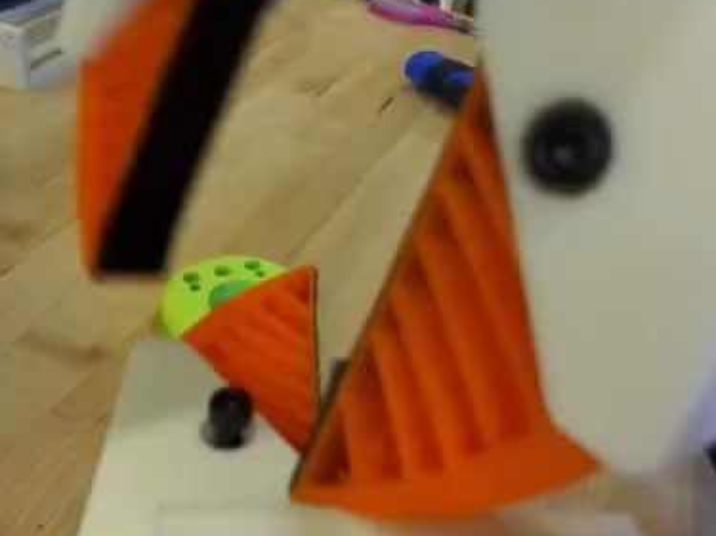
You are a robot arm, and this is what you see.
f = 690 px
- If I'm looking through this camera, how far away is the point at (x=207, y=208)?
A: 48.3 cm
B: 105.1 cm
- A
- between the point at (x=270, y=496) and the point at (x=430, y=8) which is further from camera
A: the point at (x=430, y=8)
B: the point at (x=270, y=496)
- A
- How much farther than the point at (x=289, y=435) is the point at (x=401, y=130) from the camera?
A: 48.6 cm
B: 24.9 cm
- A
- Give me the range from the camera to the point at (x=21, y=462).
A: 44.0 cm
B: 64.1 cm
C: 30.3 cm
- C
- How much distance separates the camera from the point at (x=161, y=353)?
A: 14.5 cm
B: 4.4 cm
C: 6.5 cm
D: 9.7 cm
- A
